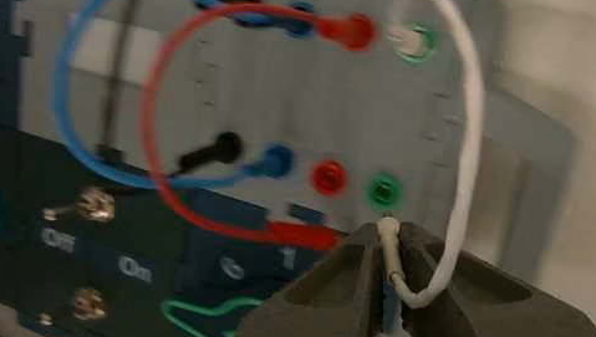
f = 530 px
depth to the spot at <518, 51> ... 0.177 m
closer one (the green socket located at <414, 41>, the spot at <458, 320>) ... The spot at <458, 320>
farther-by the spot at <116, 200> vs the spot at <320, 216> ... 0.044 m
